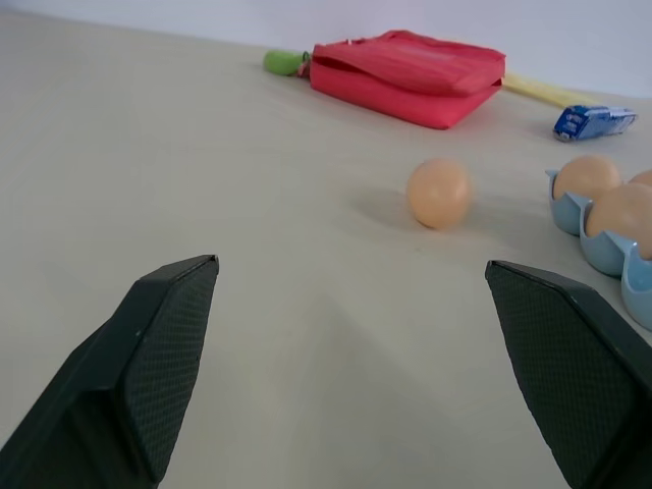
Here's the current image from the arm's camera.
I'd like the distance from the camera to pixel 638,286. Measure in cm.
approximately 20 centimetres
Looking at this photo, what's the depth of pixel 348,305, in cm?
approximately 17 centimetres
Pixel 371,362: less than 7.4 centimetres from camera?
no
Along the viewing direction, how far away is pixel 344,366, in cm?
approximately 15 centimetres
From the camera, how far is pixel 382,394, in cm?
approximately 14 centimetres
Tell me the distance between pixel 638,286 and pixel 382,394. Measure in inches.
approximately 6 inches
